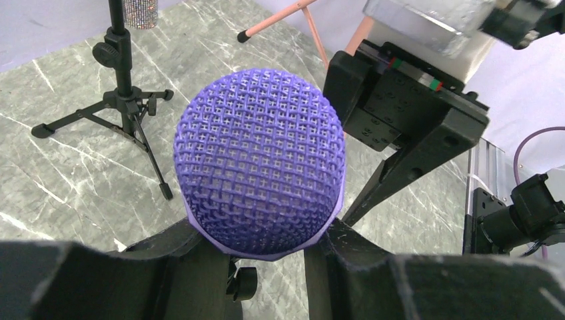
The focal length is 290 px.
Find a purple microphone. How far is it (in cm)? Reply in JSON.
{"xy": [260, 146], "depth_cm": 7.1}
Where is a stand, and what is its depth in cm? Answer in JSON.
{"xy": [124, 99], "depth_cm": 31.6}
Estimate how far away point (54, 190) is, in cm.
32.0
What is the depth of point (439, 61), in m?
0.150
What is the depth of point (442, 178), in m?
0.567
